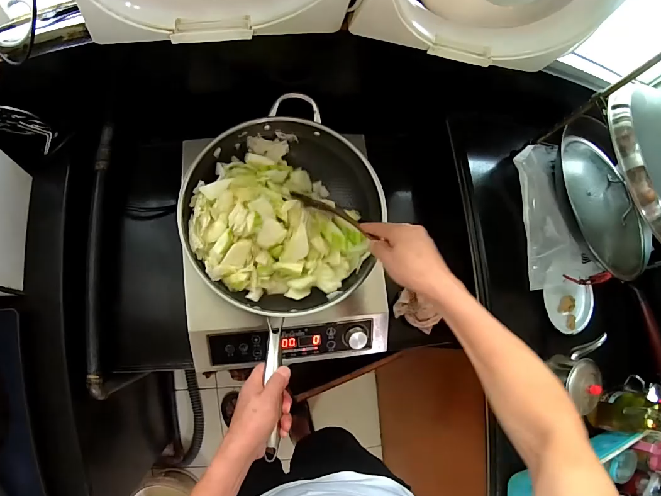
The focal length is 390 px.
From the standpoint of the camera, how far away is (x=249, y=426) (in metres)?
0.426

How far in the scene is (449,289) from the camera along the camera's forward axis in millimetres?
437

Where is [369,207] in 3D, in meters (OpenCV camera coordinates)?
(0.069, -0.070, 0.673)

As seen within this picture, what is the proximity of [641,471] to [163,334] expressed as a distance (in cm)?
133.2

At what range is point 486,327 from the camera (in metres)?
0.404

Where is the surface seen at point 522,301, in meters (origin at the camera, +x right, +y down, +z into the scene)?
(0.483, 0.128, 0.886)

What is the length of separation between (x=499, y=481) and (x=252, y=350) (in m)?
0.552

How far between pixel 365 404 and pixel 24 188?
4.262ft

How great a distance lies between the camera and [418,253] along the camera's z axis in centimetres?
47.4

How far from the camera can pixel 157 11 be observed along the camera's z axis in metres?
0.385

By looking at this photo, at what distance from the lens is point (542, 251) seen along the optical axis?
2.337 feet

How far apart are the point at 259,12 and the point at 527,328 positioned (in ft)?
3.001

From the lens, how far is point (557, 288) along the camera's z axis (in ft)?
2.332

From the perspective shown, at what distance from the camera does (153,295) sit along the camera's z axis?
1028 mm

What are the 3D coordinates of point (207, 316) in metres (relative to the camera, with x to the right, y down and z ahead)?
(-0.204, 0.111, 0.613)

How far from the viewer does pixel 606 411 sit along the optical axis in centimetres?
64.7
